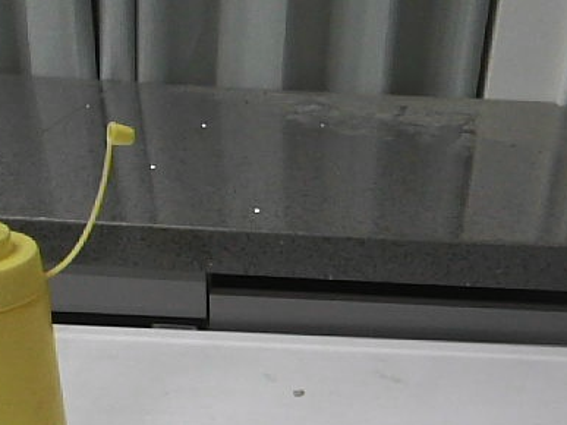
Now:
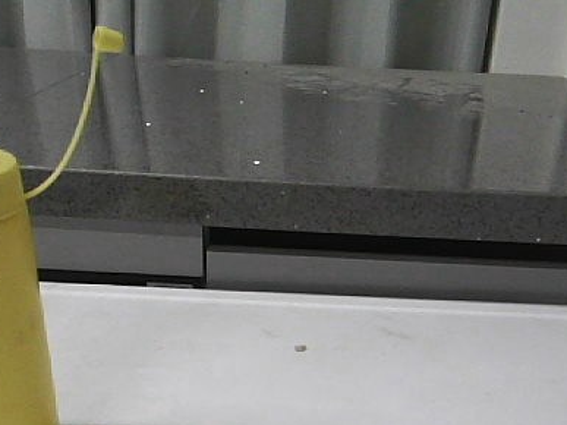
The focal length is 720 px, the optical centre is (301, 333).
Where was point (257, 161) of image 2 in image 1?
[257, 209]
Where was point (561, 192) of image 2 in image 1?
[547, 242]
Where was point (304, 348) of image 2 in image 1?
[302, 392]
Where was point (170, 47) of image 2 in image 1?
[172, 71]
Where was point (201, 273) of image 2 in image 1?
[204, 315]
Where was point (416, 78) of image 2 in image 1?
[412, 106]
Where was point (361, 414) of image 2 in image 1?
out of view
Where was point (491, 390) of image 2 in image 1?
out of view
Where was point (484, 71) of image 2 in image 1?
[478, 95]
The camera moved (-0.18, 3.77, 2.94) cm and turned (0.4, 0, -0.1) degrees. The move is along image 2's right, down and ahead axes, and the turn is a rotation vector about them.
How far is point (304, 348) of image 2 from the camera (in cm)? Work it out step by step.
In image 1: (302, 392)
Lens distortion: small
With the camera's turn undone = (302, 392) rotated by (-0.4, 0, 0.1) degrees = (302, 397)
Shift in y = 397 - 348 = 49 px
Pixels from centre = 397 - 333 = 64 px
Depth = (focal length · move down - pixels from centre · move ahead) / shift = (720 · 3.77 - 64 · 2.94) / 49 = (2714.4 - 188.16) / 49 = 2526.24 / 49 = 51.6 cm
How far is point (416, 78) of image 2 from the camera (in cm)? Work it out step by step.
In image 1: (412, 106)
Lens distortion: small
With the camera's turn undone = (412, 106) rotated by (-0.4, 0, 0.1) degrees = (412, 112)
Shift in y = 112 - 78 = 34 px
Pixels from centre = 112 - 333 = -221 px
Depth = (focal length · move down - pixels from centre · move ahead) / shift = (720 · 3.77 - (-221) · 2.94) / 34 = (2714.4 - (-649.74)) / 34 = 3364.14 / 34 = 98.9 cm
